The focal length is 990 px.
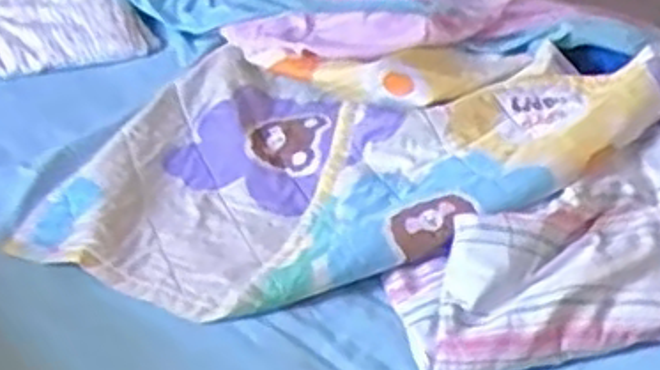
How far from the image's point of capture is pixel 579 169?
122.8 cm

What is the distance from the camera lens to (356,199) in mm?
1216

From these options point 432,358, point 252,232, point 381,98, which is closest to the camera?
point 432,358

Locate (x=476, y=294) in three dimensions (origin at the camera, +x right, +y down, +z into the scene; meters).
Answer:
(0.160, 0.120, 1.093)

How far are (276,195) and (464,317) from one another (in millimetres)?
303

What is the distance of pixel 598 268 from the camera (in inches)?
43.61

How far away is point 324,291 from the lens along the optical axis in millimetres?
1122

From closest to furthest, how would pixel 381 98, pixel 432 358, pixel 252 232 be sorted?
pixel 432 358
pixel 252 232
pixel 381 98

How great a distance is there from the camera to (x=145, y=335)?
3.547ft

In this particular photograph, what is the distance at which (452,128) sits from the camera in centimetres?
127.5

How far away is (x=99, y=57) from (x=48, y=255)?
0.383 m

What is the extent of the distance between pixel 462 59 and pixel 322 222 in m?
0.355

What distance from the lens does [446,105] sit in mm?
1297

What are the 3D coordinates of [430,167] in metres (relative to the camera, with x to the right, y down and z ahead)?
(0.127, -0.022, 1.257)

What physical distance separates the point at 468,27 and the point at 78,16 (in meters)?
0.571

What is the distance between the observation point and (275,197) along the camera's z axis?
125.3cm

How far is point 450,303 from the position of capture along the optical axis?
1093mm

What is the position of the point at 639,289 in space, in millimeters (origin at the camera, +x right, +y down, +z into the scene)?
(334, 113, 1094)

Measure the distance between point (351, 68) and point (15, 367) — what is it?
23.19 inches

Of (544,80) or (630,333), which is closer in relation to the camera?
(630,333)

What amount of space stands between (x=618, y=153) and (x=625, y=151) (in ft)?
0.034

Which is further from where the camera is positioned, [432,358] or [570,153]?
[570,153]

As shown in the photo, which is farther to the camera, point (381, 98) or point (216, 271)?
point (381, 98)
